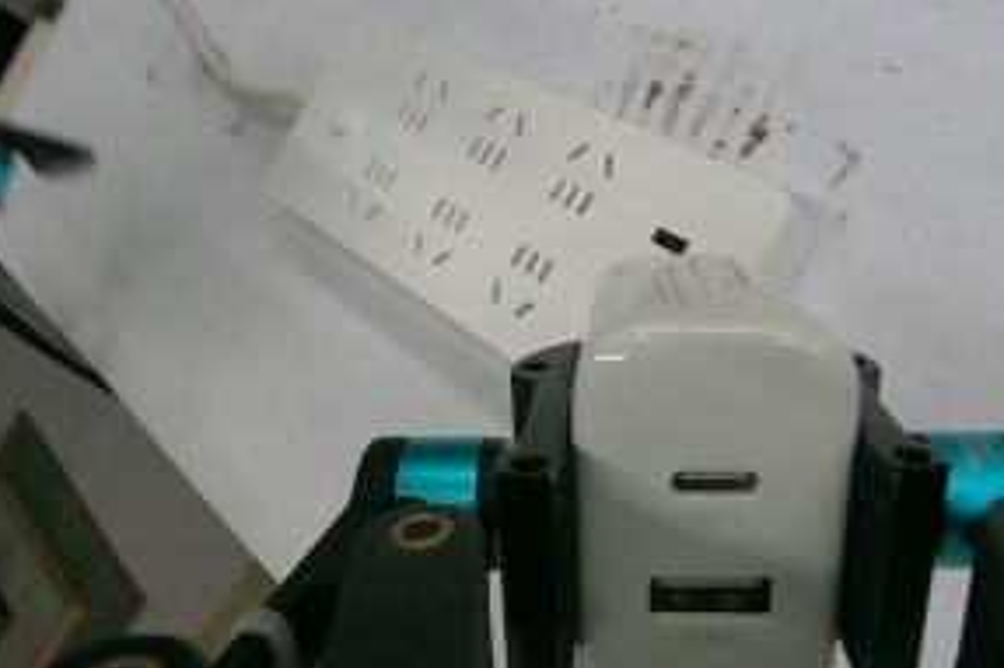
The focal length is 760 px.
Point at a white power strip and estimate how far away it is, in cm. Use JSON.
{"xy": [488, 187], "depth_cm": 26.5}
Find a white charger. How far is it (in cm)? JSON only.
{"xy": [715, 386], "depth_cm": 8.1}
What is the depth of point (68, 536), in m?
1.403
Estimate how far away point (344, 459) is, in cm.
30.3
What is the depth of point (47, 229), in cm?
44.1
